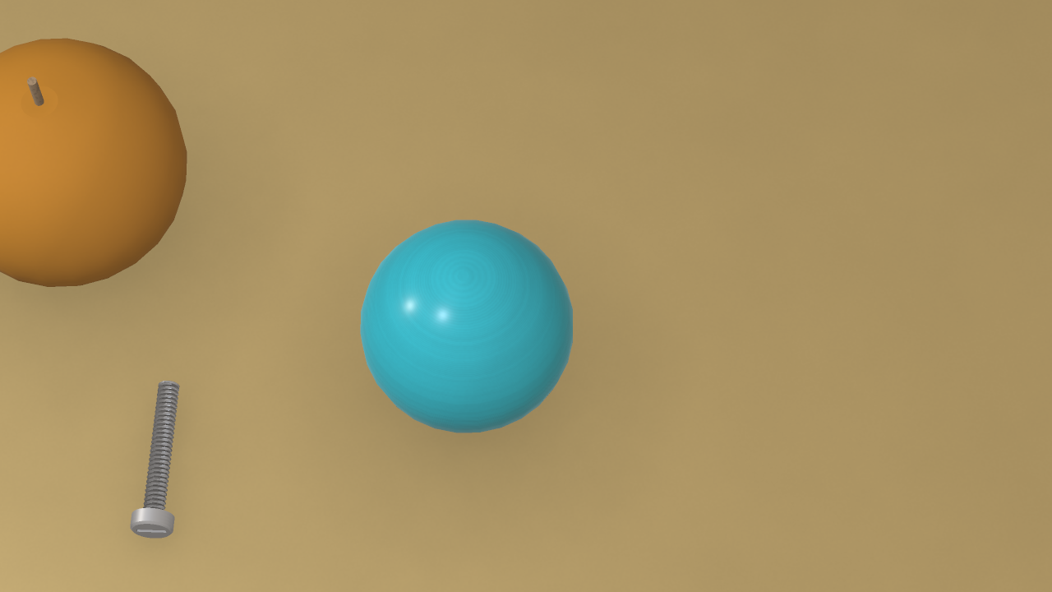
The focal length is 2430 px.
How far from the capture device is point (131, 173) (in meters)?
0.645

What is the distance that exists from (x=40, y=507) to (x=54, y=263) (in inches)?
2.61

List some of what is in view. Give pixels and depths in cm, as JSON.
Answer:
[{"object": "bolt", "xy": [159, 468], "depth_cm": 65.2}]

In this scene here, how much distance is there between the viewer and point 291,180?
70.2 centimetres

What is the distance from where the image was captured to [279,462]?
2.170 feet

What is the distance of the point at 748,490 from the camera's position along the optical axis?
65.6cm

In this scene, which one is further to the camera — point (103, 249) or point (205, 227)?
point (205, 227)

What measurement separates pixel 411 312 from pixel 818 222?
135 millimetres

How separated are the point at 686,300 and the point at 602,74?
79mm

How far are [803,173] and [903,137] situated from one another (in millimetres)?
32

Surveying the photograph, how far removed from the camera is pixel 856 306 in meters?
0.681

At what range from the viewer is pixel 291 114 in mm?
713

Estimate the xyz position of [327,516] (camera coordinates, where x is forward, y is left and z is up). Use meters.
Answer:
(0.654, 0.053, -0.059)

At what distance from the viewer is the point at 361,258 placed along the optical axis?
690 millimetres

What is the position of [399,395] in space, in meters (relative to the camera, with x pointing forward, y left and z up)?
(0.634, 0.033, -0.026)

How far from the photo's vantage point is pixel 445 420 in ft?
2.083

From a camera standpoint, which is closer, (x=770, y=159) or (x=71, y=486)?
(x=71, y=486)
